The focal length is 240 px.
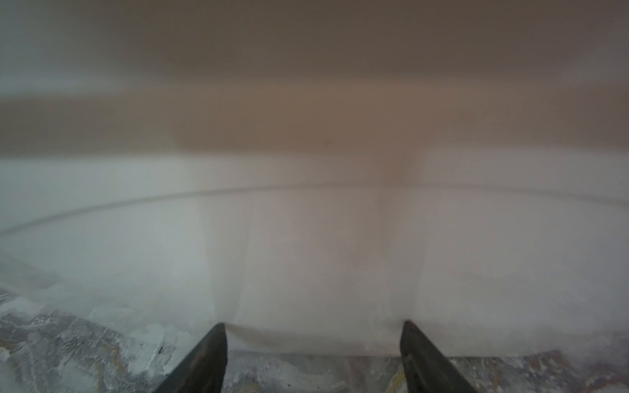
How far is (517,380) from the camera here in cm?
14.0

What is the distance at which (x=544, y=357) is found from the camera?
5.76 inches

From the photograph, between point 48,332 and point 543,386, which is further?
point 48,332

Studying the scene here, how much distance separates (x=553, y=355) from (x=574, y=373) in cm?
1.1

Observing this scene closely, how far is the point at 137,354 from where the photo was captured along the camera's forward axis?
155mm

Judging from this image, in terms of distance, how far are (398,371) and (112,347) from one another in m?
0.183

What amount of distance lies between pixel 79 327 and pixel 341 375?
7.11 inches

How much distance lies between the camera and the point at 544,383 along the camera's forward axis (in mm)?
139

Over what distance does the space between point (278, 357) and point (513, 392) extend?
5.33 inches

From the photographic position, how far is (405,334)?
89mm

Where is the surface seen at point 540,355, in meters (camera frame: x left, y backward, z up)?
(-0.137, -0.147, -0.090)

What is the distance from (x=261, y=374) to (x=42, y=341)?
152 millimetres

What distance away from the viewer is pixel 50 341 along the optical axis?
16.2cm

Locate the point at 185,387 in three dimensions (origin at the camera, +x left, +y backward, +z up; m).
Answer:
(0.040, -0.075, -0.056)

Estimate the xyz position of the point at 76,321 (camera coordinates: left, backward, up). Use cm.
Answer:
(16.7, -16.8, -8.3)

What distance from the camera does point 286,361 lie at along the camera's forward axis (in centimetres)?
14.9

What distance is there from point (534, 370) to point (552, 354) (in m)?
0.016

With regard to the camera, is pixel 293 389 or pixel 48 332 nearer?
pixel 293 389

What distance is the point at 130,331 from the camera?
0.158m

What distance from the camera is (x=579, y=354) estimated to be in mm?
146
